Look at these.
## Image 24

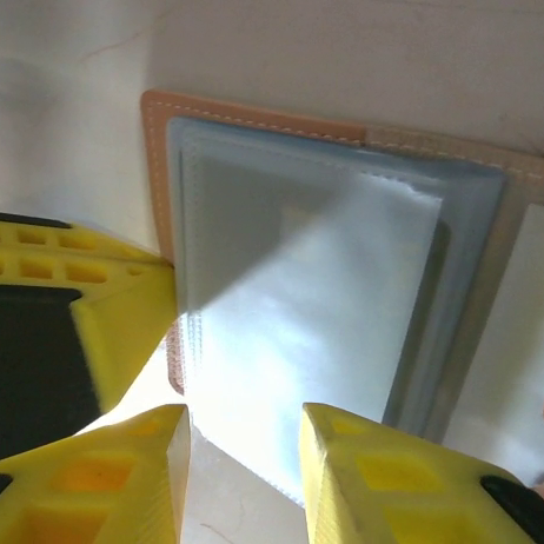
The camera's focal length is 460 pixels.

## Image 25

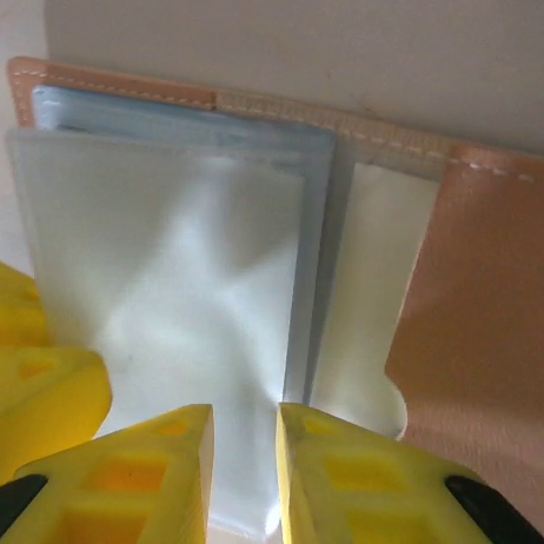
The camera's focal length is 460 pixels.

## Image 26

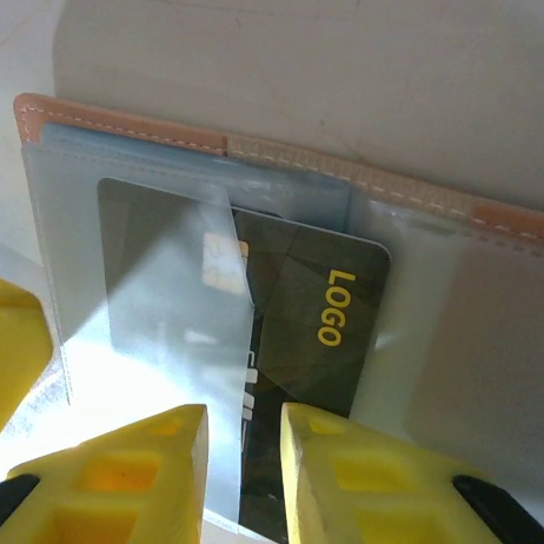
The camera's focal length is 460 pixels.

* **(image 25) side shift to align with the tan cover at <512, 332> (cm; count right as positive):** 4.1
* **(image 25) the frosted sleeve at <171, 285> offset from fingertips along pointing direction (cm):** 0.9
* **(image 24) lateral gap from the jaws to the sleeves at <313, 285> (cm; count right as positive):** 1.4
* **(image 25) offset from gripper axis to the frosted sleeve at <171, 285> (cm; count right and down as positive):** (-1.5, -2.8)
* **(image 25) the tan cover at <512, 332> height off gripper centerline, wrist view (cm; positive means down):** -3.1
